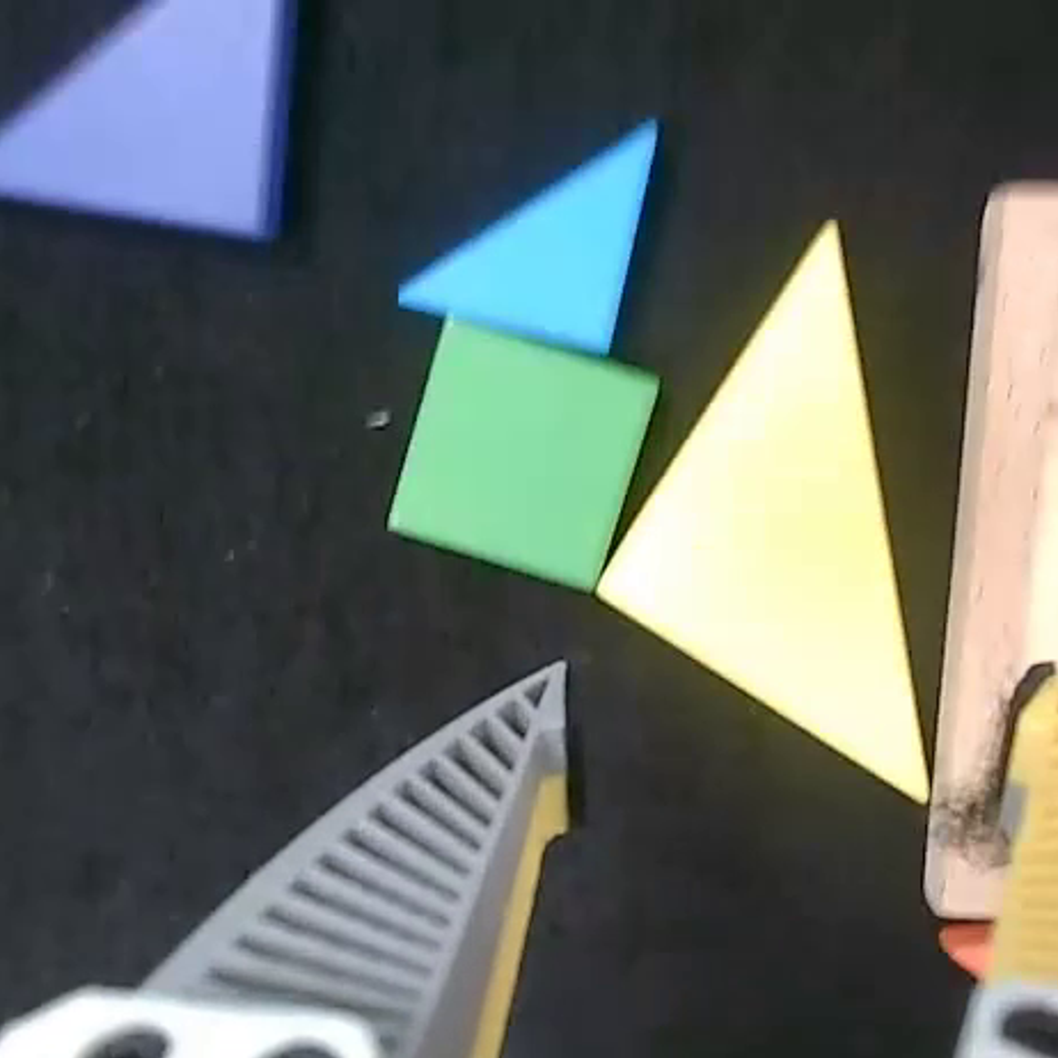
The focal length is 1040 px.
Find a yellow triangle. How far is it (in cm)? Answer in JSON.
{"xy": [754, 562], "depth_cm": 16.4}
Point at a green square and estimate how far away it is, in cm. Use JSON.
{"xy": [530, 429], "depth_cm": 16.0}
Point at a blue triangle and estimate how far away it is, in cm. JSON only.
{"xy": [541, 275], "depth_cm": 15.8}
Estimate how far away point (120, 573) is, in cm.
17.3
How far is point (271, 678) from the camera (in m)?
0.18
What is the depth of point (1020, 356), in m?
0.16
